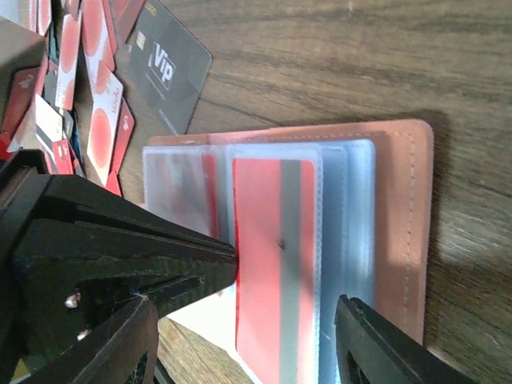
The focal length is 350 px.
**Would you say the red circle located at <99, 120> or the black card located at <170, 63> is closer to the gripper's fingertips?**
The black card.

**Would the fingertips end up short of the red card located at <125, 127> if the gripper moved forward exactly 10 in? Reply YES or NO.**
NO.

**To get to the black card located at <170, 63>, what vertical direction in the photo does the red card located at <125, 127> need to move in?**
Up.

